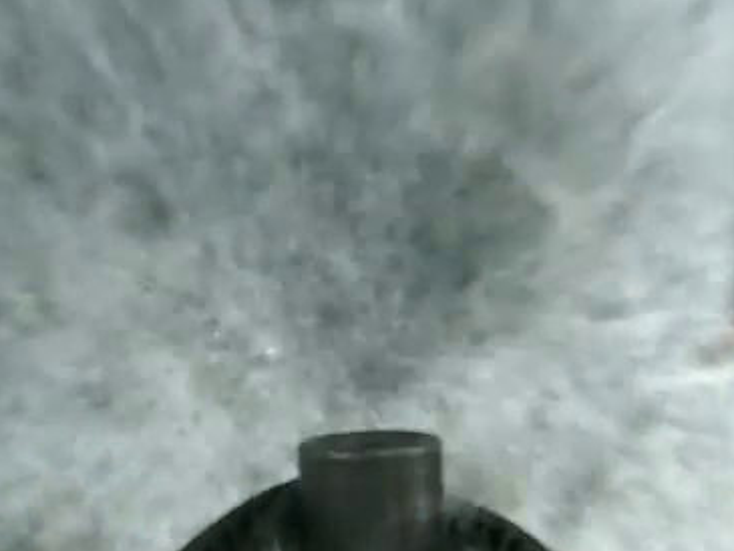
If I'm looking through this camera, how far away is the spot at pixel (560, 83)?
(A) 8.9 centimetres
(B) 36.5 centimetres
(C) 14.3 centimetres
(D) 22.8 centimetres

(C)

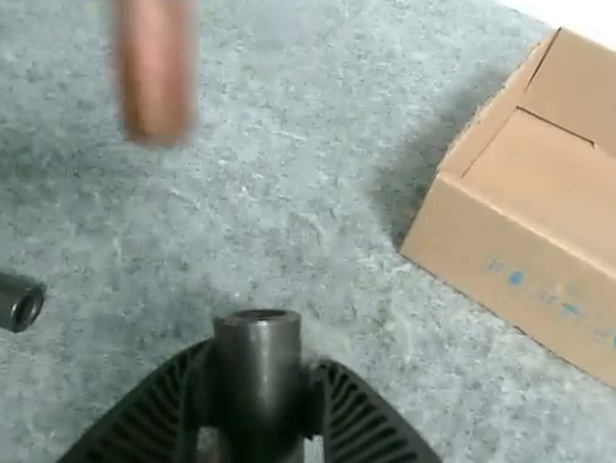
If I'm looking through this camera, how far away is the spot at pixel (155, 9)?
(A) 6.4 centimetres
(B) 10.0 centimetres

(A)

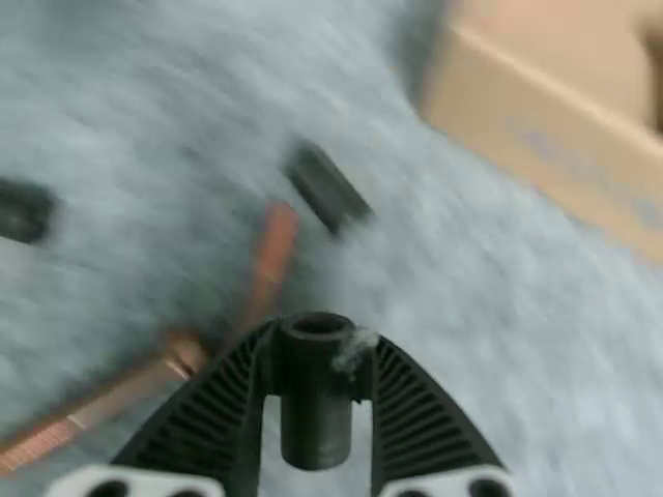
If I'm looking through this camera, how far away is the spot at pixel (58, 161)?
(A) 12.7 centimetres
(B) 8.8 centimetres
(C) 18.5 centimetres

(C)

